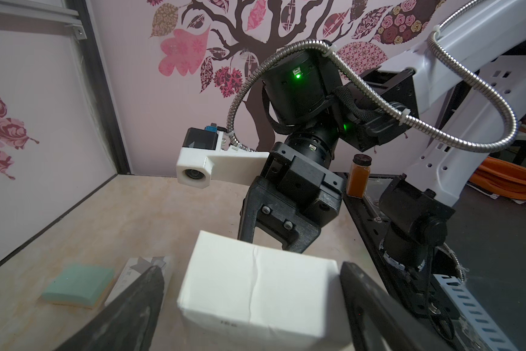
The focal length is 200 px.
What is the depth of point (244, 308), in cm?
8.1
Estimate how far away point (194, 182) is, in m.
0.203
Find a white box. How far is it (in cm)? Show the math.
Position in the image: (258, 295)
Opposite edges: (183, 282), (347, 318)
Apparent size = √((347 - 183)² + (318 - 282)²) = 168 px
Real size ≈ 6.9 cm
Distance = focal length · real size / apparent size = 200 · 6.9 / 168 = 8.2 cm
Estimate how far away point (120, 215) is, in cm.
51.3
